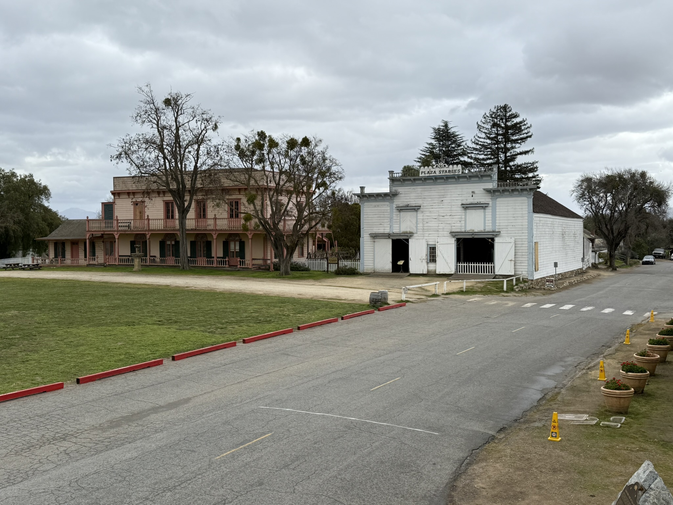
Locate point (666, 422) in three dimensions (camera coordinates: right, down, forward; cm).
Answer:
(571, 294, 979)

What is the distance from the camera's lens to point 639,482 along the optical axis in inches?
209

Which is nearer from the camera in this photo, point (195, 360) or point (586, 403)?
point (586, 403)

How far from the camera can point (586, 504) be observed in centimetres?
666

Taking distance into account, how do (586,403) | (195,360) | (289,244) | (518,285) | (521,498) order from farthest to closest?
(289,244)
(518,285)
(195,360)
(586,403)
(521,498)

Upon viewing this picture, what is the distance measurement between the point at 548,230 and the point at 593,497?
37152 millimetres

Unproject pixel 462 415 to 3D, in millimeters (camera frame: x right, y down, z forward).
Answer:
(2308, 2968, 10352)

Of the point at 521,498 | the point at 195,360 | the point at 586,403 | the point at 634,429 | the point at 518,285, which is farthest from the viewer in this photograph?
the point at 518,285

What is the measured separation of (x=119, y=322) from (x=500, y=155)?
65.3 m

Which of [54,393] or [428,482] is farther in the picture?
[54,393]

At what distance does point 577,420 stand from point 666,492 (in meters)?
4.94

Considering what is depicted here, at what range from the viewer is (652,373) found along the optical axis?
43.5 ft

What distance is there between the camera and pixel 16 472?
25.2 feet

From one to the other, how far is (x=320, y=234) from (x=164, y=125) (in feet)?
57.7

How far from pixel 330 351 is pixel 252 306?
366 inches

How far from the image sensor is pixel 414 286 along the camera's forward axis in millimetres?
28984

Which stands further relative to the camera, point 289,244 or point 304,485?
point 289,244

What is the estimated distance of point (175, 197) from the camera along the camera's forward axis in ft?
153

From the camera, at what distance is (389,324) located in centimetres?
2083

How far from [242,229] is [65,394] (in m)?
32.6

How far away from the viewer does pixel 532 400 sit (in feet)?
37.9

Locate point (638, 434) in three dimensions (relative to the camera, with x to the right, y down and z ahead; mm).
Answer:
(4920, 2953, 9219)

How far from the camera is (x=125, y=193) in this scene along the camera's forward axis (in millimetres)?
51656
